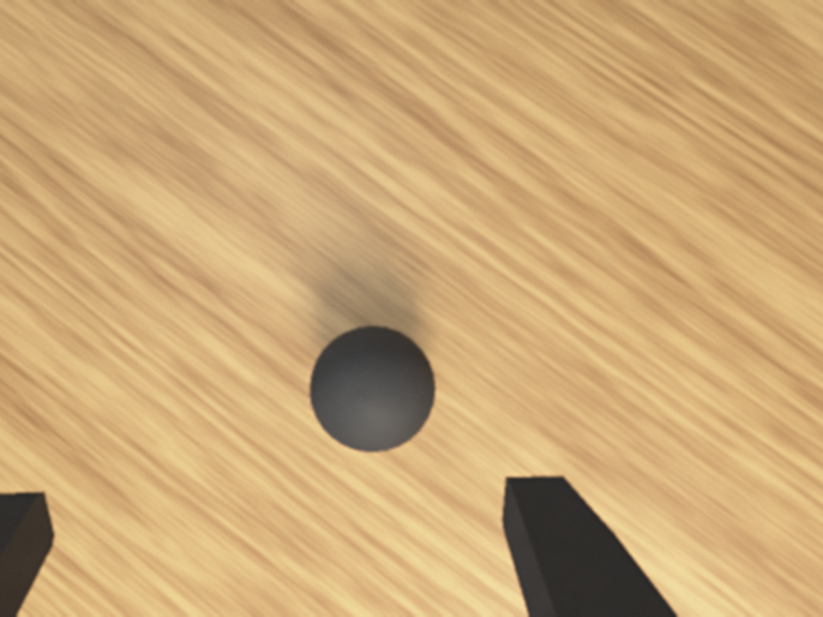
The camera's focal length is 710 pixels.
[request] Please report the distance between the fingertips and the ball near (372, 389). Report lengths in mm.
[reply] 107 millimeters from the fingertips.
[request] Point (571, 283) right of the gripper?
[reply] Yes.
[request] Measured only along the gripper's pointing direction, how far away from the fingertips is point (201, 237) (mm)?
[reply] Close to 165 millimeters.
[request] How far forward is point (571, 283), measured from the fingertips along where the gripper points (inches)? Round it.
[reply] Around 5 inches forward.
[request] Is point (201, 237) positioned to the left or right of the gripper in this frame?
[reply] That's left.
